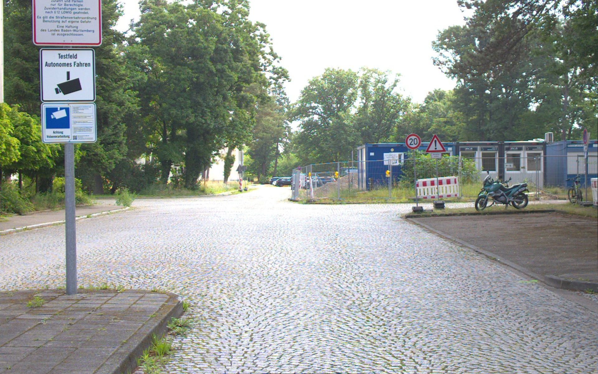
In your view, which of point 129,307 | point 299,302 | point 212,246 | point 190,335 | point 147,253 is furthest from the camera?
point 212,246

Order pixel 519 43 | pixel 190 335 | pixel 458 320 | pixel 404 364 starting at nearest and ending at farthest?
pixel 404 364
pixel 190 335
pixel 458 320
pixel 519 43

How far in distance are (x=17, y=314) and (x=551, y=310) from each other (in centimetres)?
636

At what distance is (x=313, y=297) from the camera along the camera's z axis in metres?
13.7

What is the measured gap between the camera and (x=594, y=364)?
9406mm

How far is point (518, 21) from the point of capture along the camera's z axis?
128 feet

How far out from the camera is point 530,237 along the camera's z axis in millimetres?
25912

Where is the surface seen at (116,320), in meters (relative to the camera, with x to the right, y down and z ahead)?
(-1.68, 1.28, 9.99)

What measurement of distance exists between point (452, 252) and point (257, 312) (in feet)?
34.9

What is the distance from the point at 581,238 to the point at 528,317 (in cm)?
1352

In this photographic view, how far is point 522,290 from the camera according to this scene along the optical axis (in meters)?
15.3

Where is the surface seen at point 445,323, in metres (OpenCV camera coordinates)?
(1.59, 1.50, 11.47)

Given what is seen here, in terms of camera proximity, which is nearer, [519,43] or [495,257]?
[495,257]

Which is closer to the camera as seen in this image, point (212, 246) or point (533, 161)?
point (212, 246)

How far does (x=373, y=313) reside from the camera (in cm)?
1226

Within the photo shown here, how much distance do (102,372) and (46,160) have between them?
1489 inches

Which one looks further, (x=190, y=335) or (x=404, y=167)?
(x=404, y=167)

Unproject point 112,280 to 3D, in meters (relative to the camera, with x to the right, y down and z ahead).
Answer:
(-2.61, 1.37, 15.13)

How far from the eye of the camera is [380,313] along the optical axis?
12244 millimetres

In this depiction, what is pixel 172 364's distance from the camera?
8613mm

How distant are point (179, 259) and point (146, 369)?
34.7ft

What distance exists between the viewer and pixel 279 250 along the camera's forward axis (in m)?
21.7

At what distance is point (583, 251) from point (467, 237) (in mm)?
6187
